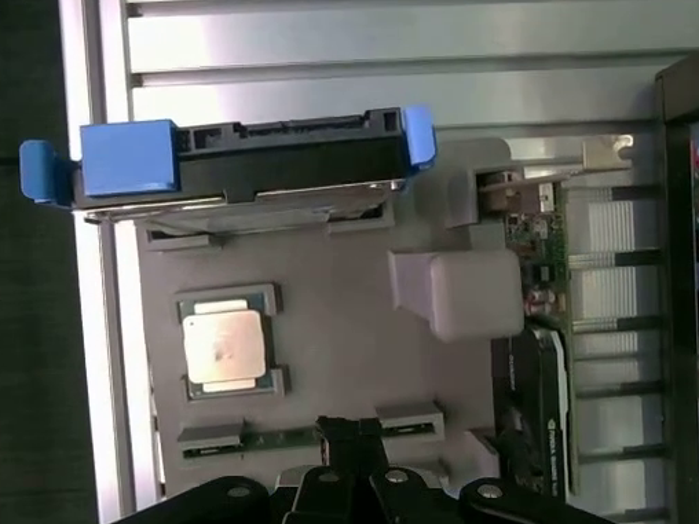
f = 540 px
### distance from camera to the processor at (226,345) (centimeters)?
29.1

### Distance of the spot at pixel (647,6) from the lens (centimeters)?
33.3

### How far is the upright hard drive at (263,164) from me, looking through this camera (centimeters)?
15.8

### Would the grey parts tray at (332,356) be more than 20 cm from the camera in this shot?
yes

